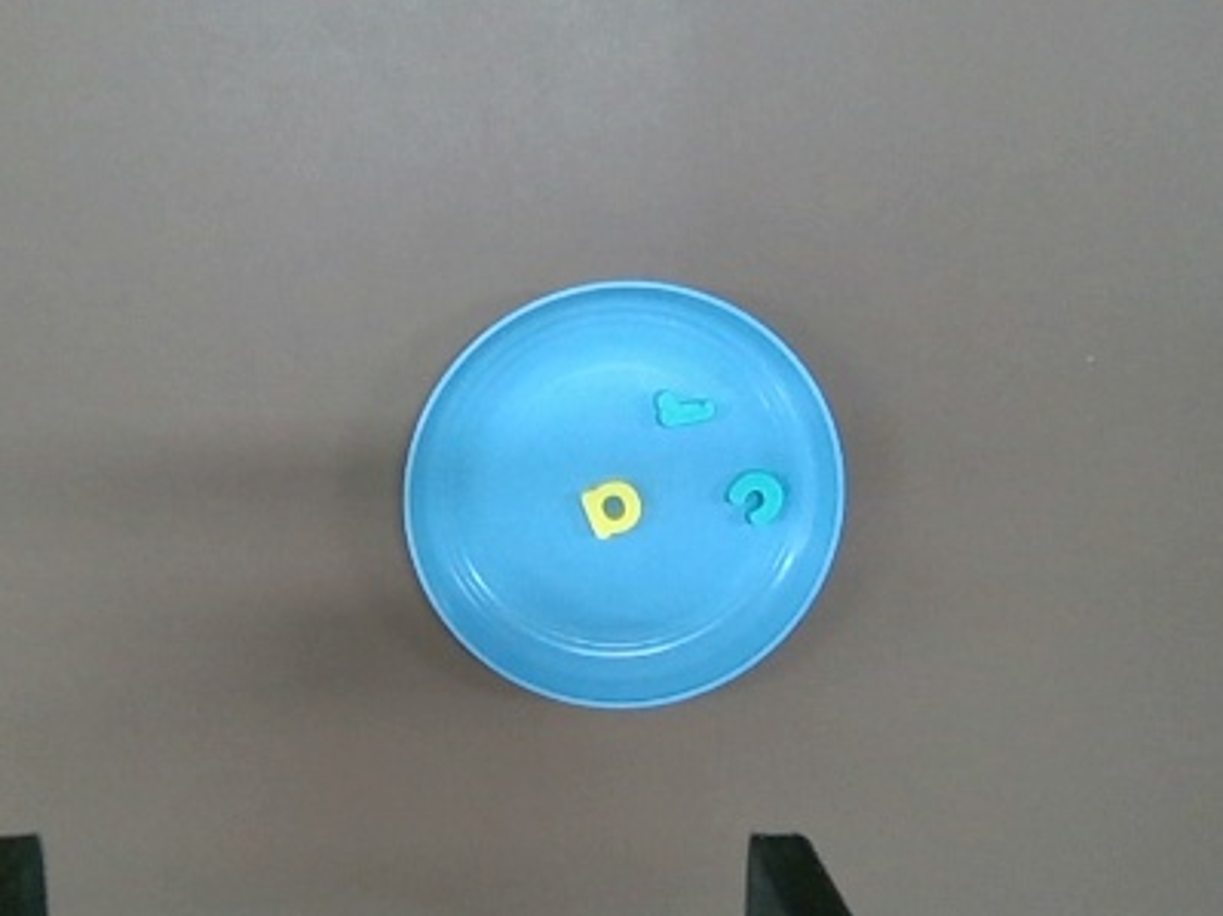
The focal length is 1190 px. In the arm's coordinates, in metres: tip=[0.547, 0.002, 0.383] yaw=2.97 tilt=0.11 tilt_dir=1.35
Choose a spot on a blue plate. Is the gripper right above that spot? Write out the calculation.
Blue plate: at (626, 476)
Going straight down, the gripper lands at: (456, 384)
Offset right in the picture ≈ 0.077 m
Offset up in the picture ≈ -0.048 m
Picture right, in the arm's axes = (cos(yaw), sin(yaw)) = (cos(2.97), sin(2.97)) = (-0.985, 0.171)
Picture up, in the arm's axes = (-sin(yaw), cos(yaw)) = (-0.171, -0.985)
Move = offset right × picture right + offset up × picture up = 0.077 × (-0.985, 0.171) + (-0.048) × (-0.171, -0.985) = (-0.068, 0.060) m
Goal = tip + move = (0.547, 0.002) + (-0.068, 0.060) = (0.479, 0.062) m
Length of the move = √((-0.068)² + 0.060²) = 0.091 m
Lined up (within 0.02 m)? 0.091 ≥ 0.02, so no
